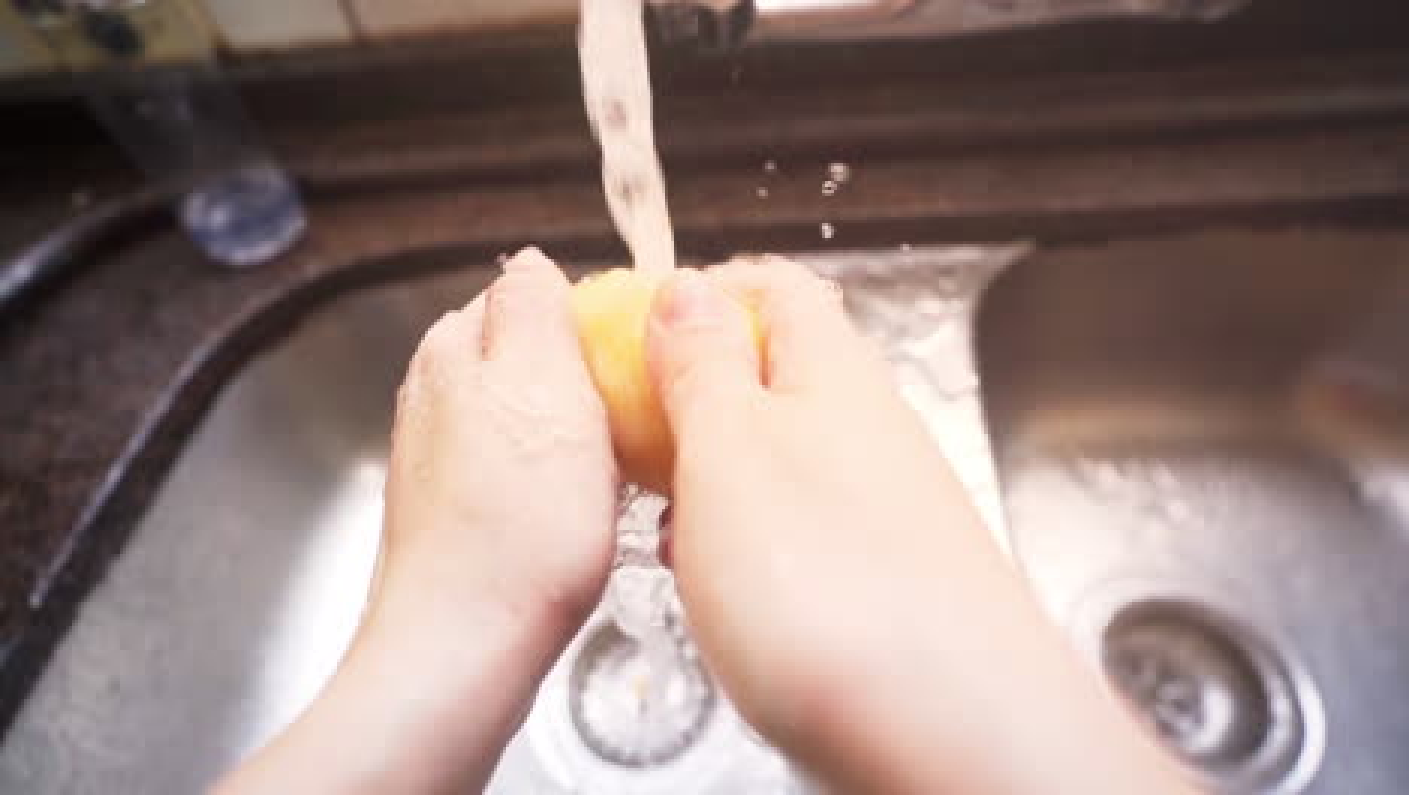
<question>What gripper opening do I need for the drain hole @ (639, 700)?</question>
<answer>7 cm</answer>
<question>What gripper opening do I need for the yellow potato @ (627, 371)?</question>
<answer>6 cm</answer>
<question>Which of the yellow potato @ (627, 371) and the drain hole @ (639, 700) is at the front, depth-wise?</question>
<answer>The yellow potato is in front.</answer>
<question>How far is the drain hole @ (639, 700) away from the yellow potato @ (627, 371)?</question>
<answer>28 cm or so.</answer>
